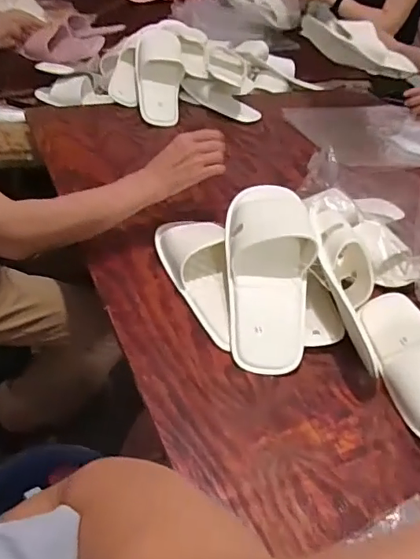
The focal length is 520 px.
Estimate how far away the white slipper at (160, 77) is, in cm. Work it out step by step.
Edge pixels: (160, 28), (160, 126)
Real size across the view ≈ 21.8 cm
Apparent size = 126 − 28 = 98 px
Distance from the camera = focal length × real size ÷ apparent size = 520 × 21.8 ÷ 98 = 115.7 cm
